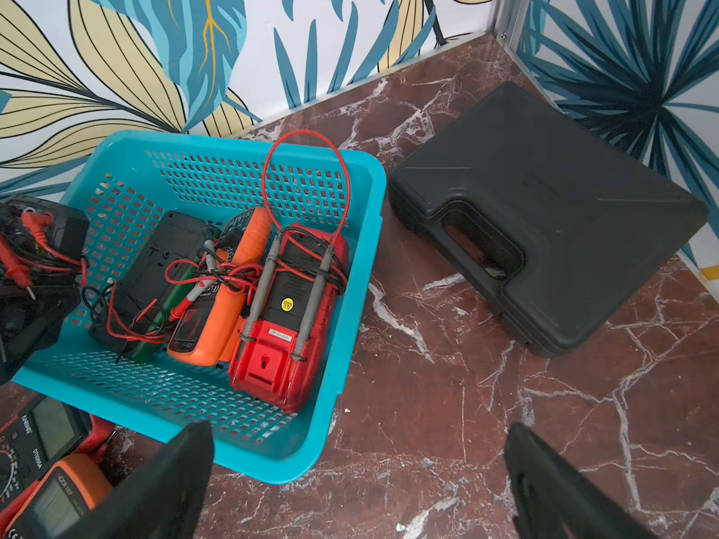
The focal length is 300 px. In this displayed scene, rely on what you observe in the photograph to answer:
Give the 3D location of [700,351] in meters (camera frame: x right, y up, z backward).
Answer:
(0.316, -0.071, -0.290)

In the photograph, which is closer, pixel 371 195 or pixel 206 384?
pixel 371 195

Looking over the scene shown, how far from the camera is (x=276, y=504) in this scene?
29.3 cm

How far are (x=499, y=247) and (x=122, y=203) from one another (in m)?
0.451

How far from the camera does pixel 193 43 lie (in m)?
0.388

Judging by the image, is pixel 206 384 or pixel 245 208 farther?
pixel 245 208

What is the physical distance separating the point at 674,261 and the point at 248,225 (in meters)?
0.450

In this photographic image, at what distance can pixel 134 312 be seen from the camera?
13.47 inches

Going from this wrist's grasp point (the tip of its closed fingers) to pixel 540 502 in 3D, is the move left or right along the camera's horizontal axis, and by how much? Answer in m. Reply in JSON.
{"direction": "right", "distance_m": 0.048}

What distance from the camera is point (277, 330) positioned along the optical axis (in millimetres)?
298

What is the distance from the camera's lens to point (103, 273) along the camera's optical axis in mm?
362

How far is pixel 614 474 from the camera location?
267mm

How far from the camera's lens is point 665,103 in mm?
329

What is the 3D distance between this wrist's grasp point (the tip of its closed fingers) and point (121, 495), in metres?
0.059

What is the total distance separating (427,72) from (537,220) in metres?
0.305

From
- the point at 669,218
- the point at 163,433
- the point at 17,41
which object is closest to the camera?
the point at 163,433

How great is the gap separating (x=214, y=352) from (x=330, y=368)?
0.129 meters

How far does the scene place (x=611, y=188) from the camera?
288 mm

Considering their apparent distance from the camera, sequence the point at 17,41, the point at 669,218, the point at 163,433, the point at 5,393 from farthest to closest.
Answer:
the point at 5,393 → the point at 17,41 → the point at 669,218 → the point at 163,433

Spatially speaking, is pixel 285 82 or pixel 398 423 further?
pixel 285 82

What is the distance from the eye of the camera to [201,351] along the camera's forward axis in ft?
0.916

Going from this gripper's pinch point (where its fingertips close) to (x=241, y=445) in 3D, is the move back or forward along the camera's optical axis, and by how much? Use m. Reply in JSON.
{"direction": "forward", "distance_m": 0.124}

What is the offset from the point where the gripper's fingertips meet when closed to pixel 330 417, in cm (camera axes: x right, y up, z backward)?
(-1.9, -4.9, -12.0)

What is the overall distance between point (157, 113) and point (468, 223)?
0.467 metres

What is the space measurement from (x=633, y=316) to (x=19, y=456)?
0.645m

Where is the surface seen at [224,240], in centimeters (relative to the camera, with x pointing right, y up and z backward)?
(-15.2, 3.0, -33.4)

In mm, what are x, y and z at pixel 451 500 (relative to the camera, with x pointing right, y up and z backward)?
(82, -193, -276)
